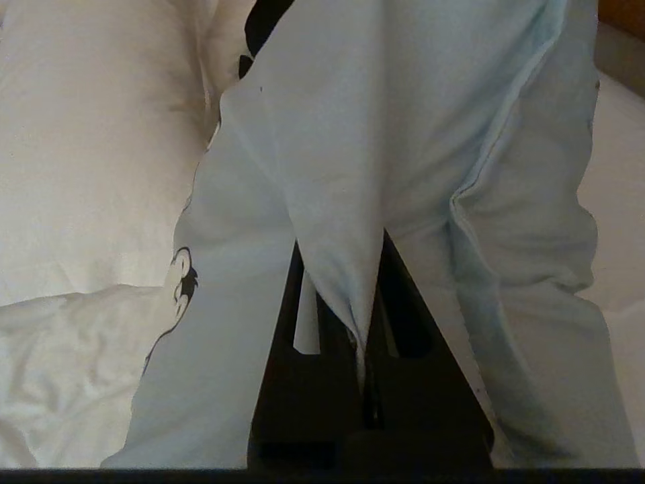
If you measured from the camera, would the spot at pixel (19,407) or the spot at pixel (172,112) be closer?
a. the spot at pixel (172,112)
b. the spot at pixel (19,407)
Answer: b. the spot at pixel (19,407)
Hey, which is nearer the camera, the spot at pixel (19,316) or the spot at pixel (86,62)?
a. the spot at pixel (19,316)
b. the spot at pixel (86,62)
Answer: a. the spot at pixel (19,316)
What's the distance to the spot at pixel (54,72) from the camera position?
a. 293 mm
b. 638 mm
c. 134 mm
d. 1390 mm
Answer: b. 638 mm
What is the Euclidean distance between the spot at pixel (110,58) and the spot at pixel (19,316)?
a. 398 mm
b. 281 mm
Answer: a. 398 mm
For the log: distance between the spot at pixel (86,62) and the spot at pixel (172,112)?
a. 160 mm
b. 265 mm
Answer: a. 160 mm
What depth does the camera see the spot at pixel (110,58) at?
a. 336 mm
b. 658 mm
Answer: b. 658 mm
